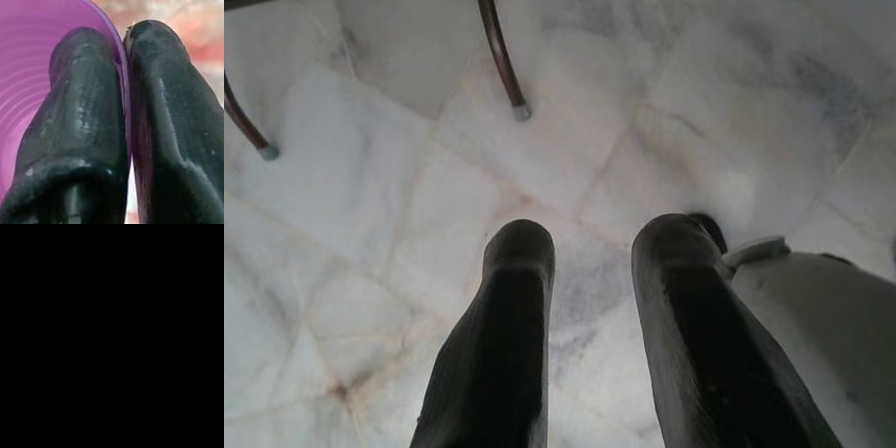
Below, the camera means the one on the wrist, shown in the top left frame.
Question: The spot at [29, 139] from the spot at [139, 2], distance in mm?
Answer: 466 mm

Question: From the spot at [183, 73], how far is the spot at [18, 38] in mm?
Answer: 70 mm

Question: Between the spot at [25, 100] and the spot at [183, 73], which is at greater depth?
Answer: The spot at [25, 100]

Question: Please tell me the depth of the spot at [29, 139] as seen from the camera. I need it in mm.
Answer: 65 mm

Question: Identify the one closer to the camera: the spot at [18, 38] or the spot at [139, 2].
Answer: The spot at [18, 38]

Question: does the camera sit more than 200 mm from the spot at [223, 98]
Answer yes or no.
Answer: Yes

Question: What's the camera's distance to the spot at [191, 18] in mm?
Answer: 439 mm

